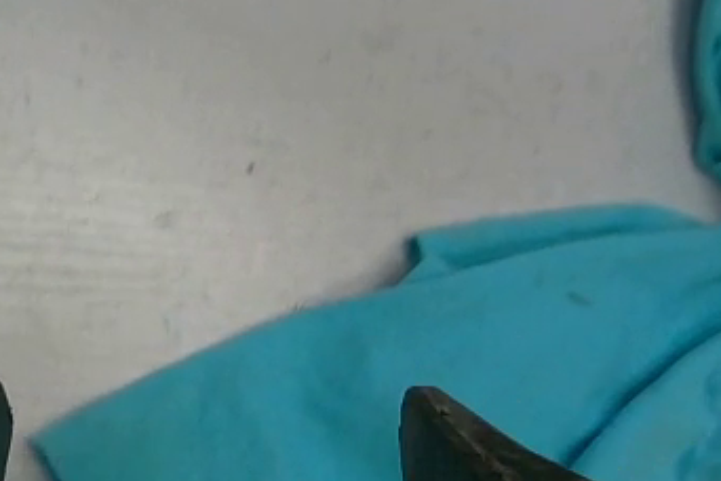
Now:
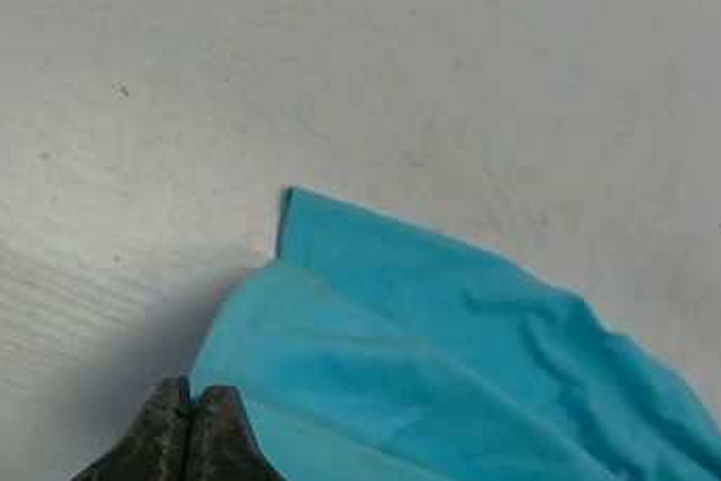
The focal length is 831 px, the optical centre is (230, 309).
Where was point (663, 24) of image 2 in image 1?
out of view
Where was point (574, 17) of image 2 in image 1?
out of view
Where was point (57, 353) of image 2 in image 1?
out of view
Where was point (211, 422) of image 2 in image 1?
on the gripper
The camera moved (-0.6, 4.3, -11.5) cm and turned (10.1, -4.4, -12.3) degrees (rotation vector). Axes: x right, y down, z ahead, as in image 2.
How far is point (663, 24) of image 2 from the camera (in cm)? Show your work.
In image 1: out of view, so can't triangulate
Depth ≈ 46.2 cm
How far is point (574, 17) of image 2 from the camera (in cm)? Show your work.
In image 1: out of view, so can't triangulate
Depth ≈ 43.4 cm
